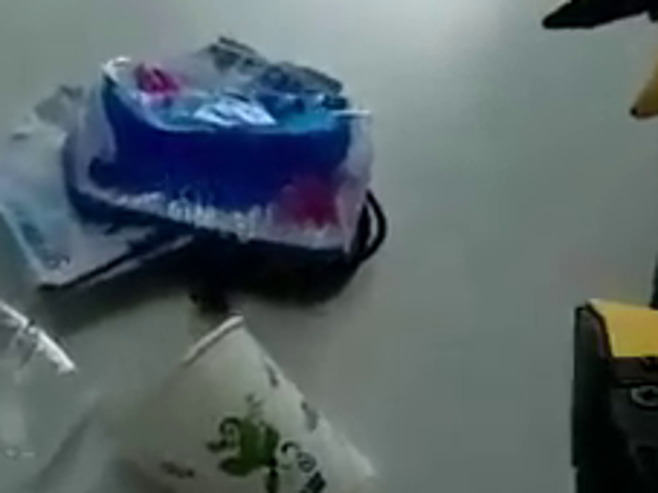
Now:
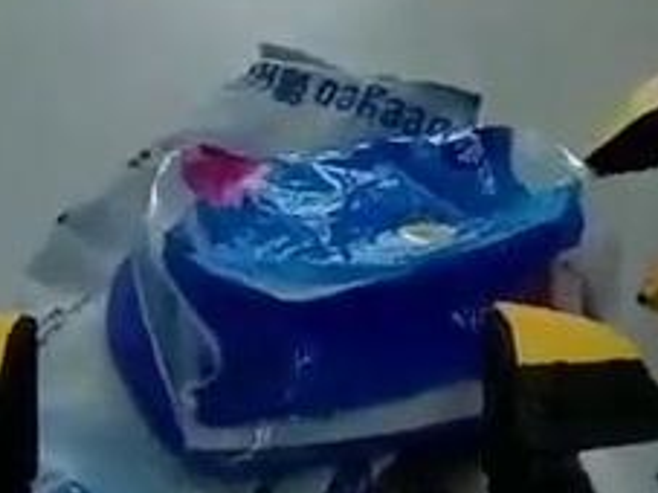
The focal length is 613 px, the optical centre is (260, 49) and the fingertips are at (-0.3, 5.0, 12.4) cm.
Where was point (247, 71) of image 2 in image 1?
[205, 47]
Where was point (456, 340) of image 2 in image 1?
[260, 187]
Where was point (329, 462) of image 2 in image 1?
[152, 225]
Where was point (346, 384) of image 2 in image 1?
[179, 189]
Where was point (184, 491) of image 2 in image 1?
[68, 219]
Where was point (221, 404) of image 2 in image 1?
[106, 176]
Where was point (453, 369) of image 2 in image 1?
[249, 201]
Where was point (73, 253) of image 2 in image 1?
[63, 106]
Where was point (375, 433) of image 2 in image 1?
[186, 221]
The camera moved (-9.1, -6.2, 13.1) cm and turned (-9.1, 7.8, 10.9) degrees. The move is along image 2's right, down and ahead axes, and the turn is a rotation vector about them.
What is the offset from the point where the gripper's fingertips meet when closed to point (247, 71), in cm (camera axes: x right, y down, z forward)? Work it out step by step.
Match in image 1: (205, 47)
Lens distortion: small
Corrected for the turn = (205, 47) rotated by (9.1, -7.8, -10.9) degrees = (110, -33)
Disparity in x = 110 - 247 = -137 px
Pixels from centre = 110 - 260 = -150 px
Depth = (focal length × move right - pixels from centre × move ahead) / disparity = (613 × (-9.1) - (-150) × 13.1) / (-137) = (-5578.3 - (-1965)) / (-137) = -3613.3 / (-137) = 26.4 cm
Right of the camera = (x - centre x) × depth / focal length = (247 - 260) × 26.4 / 613 = -0.6 cm
Down from the camera = (y - centre y) × depth / focal length = (71 - 49) × 26.4 / 613 = 0.9 cm
From the fingertips = (right, down, depth) - fingertips = (-0.6, 0.9, 26.4) - (-0.3, 5.0, 12.4) = (-0.3, -4.1, 14.0) cm
Would the fingertips close on that exact spot? no
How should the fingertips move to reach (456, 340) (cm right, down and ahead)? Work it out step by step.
Match in image 1: (260, 187)
Lens distortion: too large to triangulate
Depth ≈ 15.7 cm
Right of the camera ≈ 5.7 cm
Down from the camera ≈ 8.5 cm
From the fingertips = (right, down, depth) - fingertips = (5.7, 8.5, 15.7) - (-0.3, 5.0, 12.4) = (6.0, 3.5, 3.3) cm
Would the fingertips close on that exact spot? no
